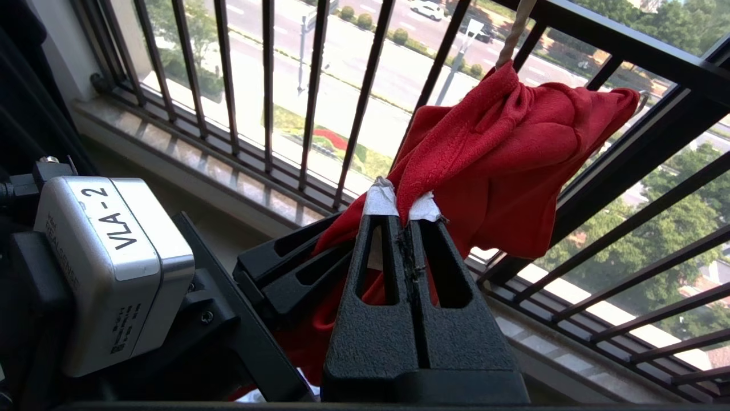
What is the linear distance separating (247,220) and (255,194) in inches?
7.62

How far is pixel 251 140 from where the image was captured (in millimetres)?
1316

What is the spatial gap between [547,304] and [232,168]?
3.798ft

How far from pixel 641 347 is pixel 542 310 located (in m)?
0.313

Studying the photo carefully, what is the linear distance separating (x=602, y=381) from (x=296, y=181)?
1.158 metres

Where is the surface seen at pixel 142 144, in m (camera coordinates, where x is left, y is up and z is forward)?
(0.819, 0.229, 1.330)

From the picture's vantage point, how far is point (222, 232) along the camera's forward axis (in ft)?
4.767

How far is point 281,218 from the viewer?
1272mm

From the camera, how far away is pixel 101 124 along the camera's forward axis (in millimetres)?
1364

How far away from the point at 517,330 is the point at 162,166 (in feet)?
4.548

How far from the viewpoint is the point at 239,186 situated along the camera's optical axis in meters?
1.288

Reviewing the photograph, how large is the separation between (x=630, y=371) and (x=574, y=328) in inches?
8.59

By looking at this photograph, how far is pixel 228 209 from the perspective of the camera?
143.9 centimetres

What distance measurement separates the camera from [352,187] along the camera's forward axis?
1.258m

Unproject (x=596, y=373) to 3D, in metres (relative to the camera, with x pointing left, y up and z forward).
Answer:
(-0.703, -0.510, 1.111)

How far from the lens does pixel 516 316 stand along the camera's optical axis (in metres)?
1.171

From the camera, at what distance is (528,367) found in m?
1.210

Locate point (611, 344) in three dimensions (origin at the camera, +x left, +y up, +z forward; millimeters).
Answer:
(-755, -424, 1121)
